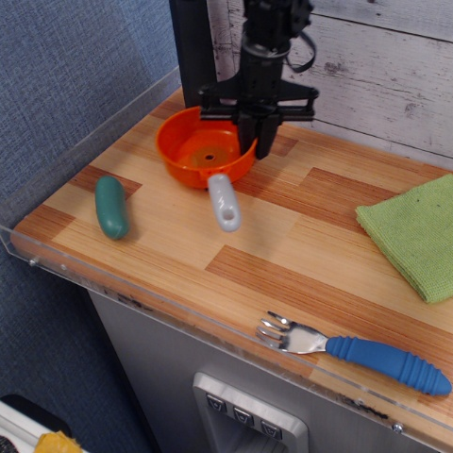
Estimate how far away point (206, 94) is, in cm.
47.0
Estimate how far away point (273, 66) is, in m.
0.457
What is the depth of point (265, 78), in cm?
46.4
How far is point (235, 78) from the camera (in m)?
0.490
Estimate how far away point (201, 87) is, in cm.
47.2
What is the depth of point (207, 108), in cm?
48.4
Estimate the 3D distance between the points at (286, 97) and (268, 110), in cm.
2.2
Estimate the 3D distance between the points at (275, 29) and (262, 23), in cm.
1.1
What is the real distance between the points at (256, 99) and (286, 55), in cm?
4.6
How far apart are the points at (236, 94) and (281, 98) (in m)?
0.038
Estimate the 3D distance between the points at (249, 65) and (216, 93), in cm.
3.8
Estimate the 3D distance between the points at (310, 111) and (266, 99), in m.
0.047
